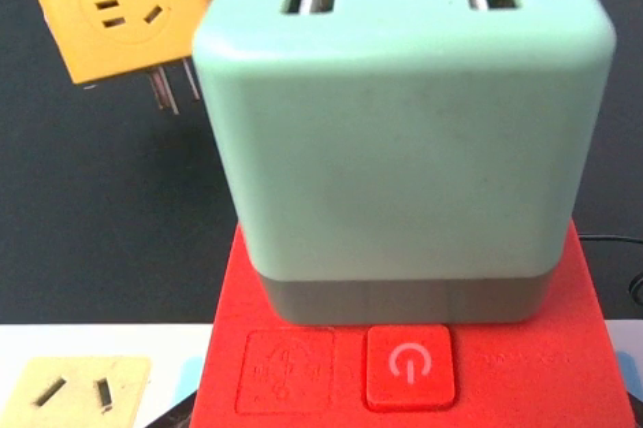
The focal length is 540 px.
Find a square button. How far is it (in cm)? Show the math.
Pixel: (409, 365)
Edges: (367, 368), (452, 368)
Size in pixels = 452 - 367 = 85 px
Physical size ≈ 1.1 cm
Depth = focal length × physical size / size in pixels = 540 × 1.1 / 85 = 7.0 cm
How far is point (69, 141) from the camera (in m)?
0.250
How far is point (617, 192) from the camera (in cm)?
22.4
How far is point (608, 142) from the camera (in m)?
0.245
